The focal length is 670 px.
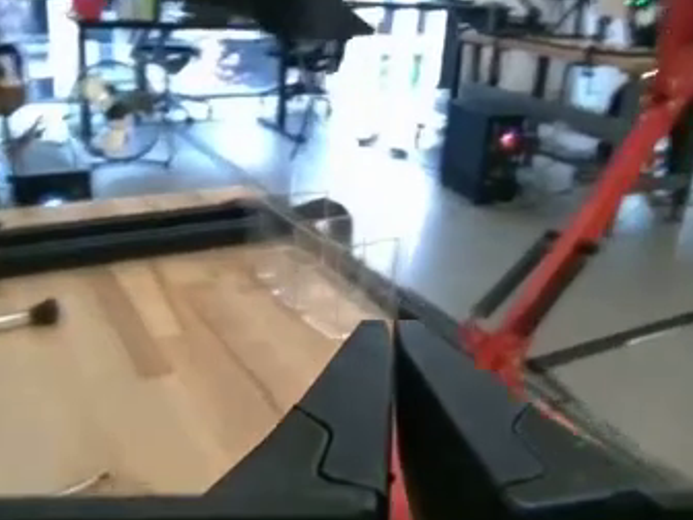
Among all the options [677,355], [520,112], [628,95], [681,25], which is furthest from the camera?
[520,112]

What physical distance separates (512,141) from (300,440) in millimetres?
3518

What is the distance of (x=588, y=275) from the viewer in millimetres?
2752

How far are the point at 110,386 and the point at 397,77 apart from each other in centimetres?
476.7

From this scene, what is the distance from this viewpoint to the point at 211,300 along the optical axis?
0.57m

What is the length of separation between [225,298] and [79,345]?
0.422ft

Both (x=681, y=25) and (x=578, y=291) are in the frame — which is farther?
(x=578, y=291)

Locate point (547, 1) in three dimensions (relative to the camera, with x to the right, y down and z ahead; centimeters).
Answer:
(111.9, -144.1, 369.5)

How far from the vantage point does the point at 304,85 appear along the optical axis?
4.99 meters

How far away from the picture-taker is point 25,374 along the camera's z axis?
1.473 ft

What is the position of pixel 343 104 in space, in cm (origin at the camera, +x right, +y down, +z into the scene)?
(-2.4, -119.1, 510.3)

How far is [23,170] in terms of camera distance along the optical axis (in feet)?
6.93

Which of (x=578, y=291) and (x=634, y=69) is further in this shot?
(x=634, y=69)

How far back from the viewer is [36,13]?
354.8cm

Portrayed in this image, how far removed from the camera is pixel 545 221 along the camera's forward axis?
129.22 inches

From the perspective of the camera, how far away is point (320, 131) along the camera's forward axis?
472.2 cm

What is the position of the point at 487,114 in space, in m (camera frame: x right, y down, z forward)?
(0.705, -0.728, 3.345)

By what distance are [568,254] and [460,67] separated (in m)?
3.92

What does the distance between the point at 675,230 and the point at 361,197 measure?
156.9 cm

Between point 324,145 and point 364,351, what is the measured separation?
4370 millimetres

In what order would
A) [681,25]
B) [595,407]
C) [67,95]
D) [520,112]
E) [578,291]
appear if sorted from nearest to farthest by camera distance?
[681,25] → [595,407] → [578,291] → [520,112] → [67,95]

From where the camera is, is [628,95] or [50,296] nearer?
[50,296]

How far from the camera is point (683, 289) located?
2.68 m
